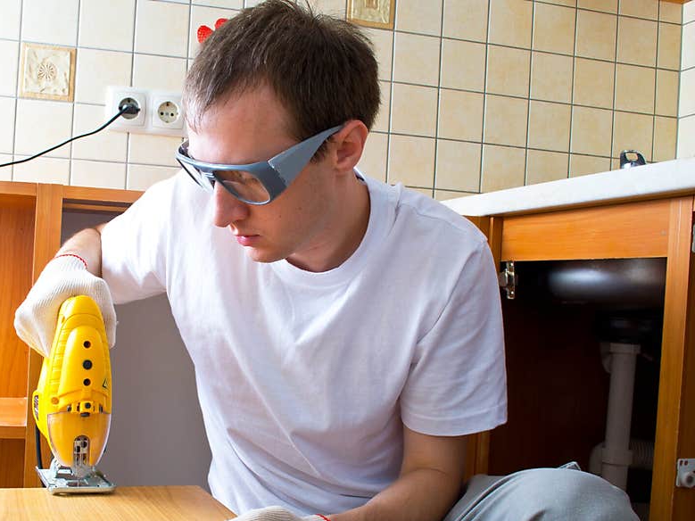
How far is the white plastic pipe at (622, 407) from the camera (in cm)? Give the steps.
Opposite edges: (624, 343), (614, 485)
Real size ≈ 29.1 cm
Apparent size = √((624 − 614)² + (485 − 343)²) = 142 px
Focal length ≈ 900 px
Distance from the camera = focal length × real size ÷ apparent size = 900 × 29.1 ÷ 142 = 184.4 cm
